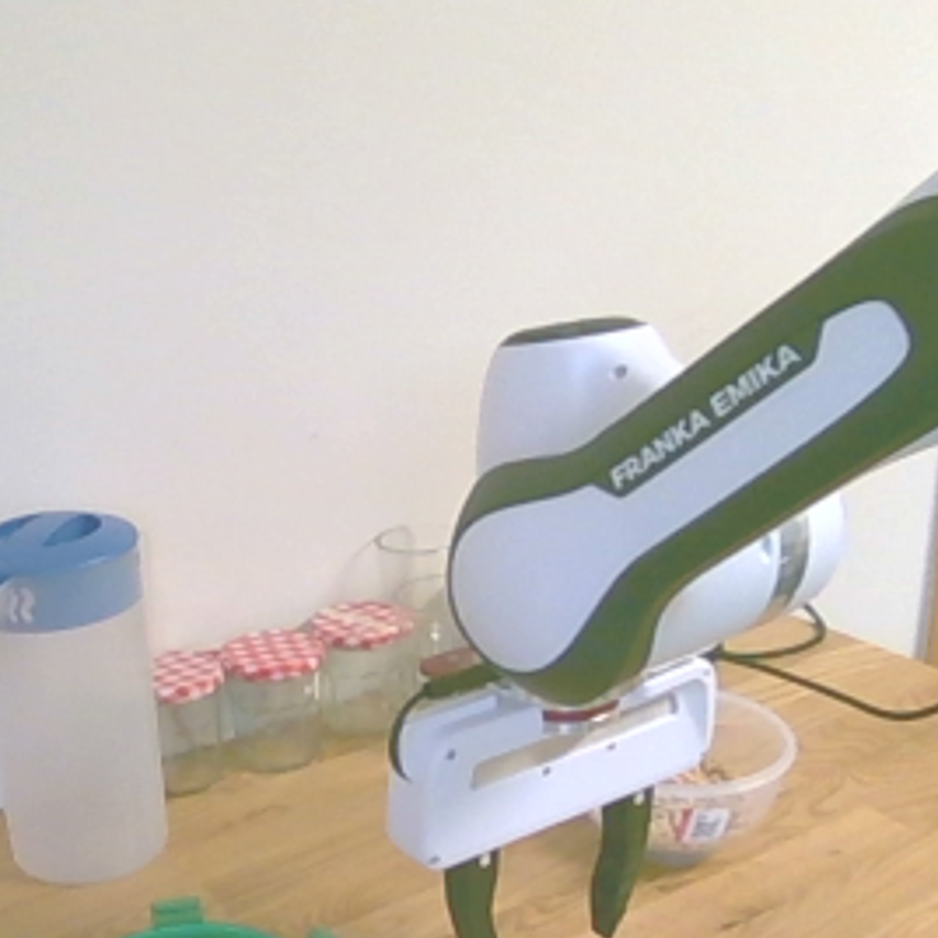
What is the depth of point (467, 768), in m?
0.685
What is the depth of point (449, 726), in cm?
67.6
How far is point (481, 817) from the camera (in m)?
0.700
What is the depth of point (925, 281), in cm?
41.1
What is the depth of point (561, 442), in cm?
63.0
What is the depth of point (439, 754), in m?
0.673
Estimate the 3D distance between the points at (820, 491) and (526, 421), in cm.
19.6
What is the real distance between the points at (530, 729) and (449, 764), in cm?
5.0
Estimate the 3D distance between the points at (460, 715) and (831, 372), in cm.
28.6
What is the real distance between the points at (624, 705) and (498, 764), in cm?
8.0
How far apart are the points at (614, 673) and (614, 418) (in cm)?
14.2
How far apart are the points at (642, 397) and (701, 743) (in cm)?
23.5
